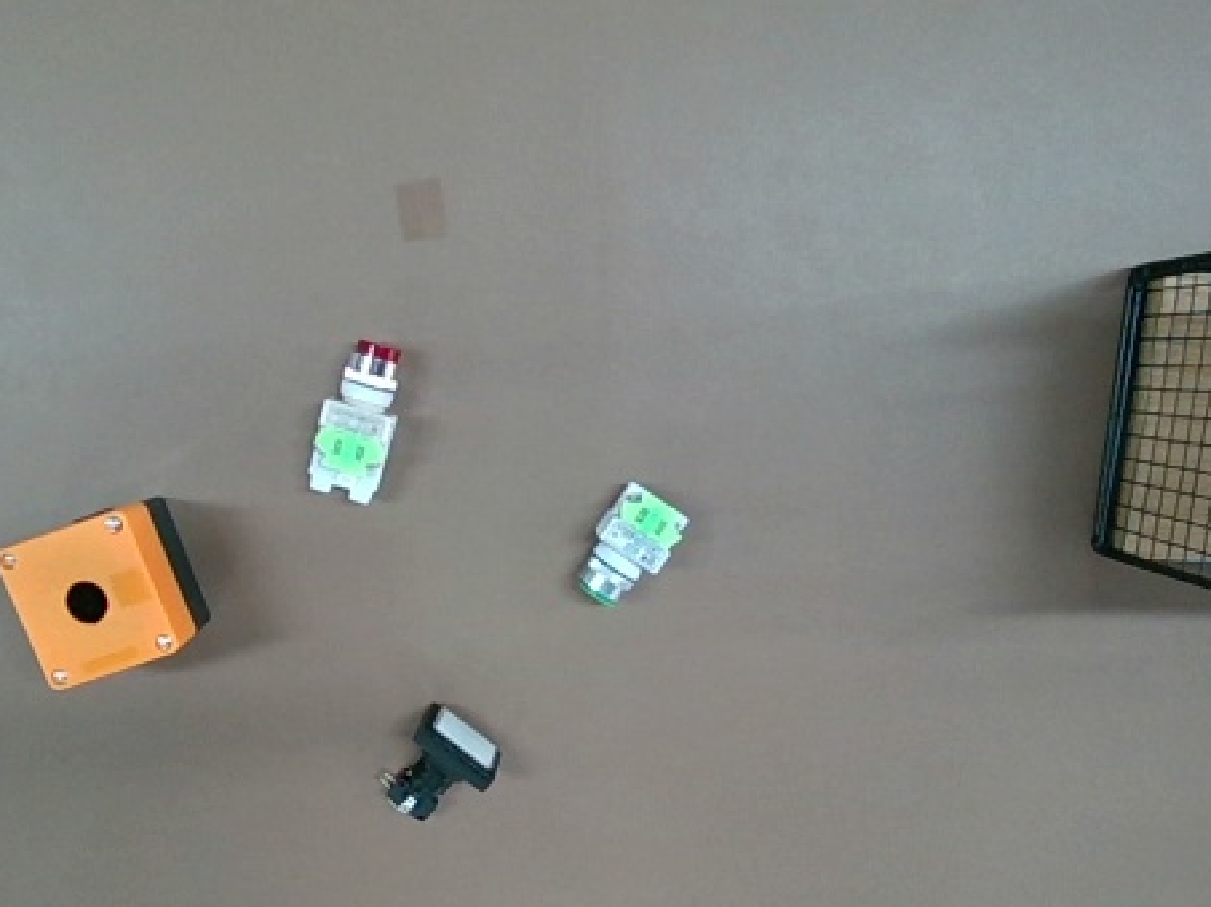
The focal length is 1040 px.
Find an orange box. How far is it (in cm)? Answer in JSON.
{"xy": [105, 587], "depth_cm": 51.9}
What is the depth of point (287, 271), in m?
0.547
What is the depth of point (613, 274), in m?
0.549
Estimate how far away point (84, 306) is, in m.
0.550
